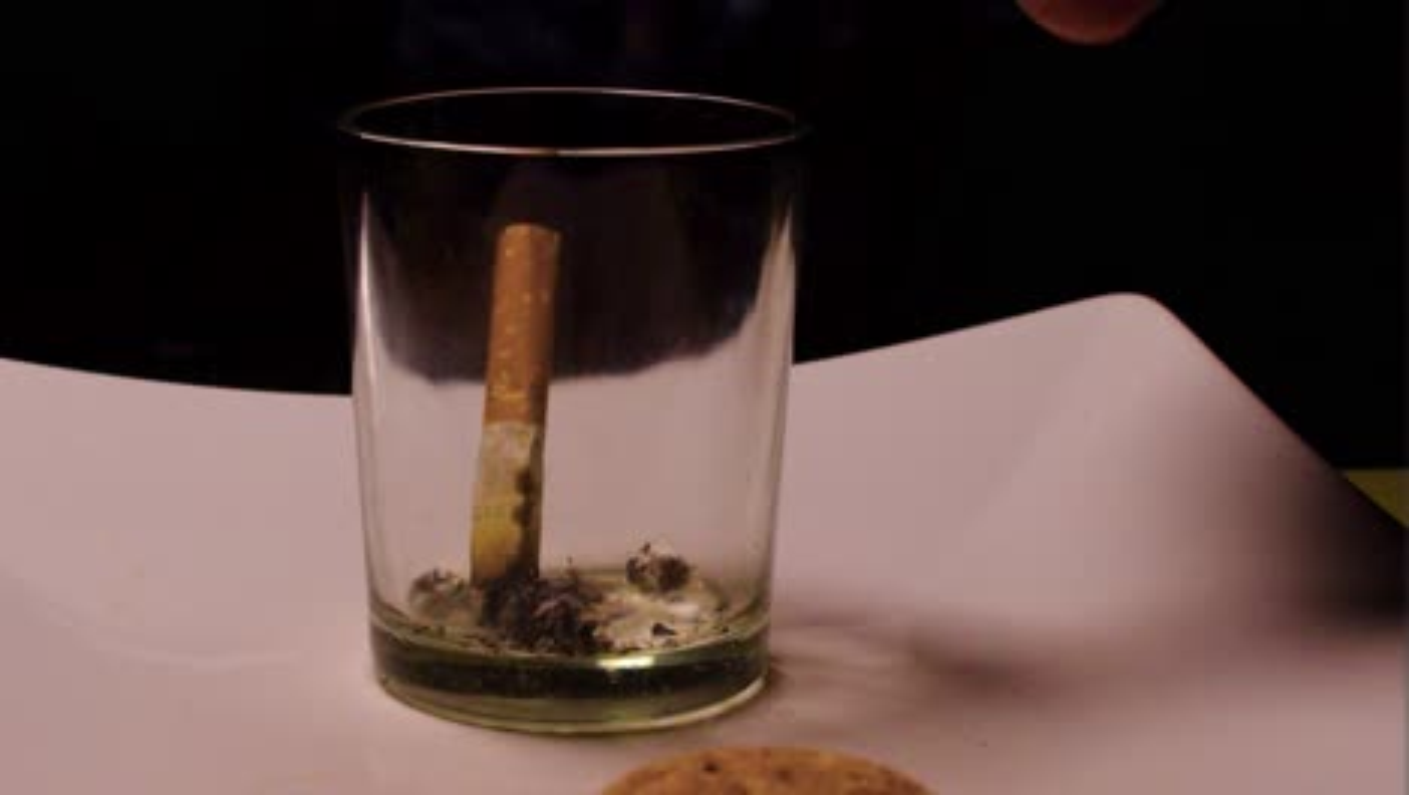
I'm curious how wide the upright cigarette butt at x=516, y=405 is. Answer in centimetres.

My estimate is 0.8 centimetres.

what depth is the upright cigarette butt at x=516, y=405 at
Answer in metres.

I'd estimate 0.423 metres.

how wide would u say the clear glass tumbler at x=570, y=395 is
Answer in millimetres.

Maybe 54 millimetres.

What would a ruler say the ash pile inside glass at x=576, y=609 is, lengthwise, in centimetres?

Around 4.0 centimetres long.

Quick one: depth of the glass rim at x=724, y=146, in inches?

Maybe 16.6 inches.

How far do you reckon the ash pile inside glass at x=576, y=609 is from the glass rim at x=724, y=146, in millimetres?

It's about 62 millimetres.

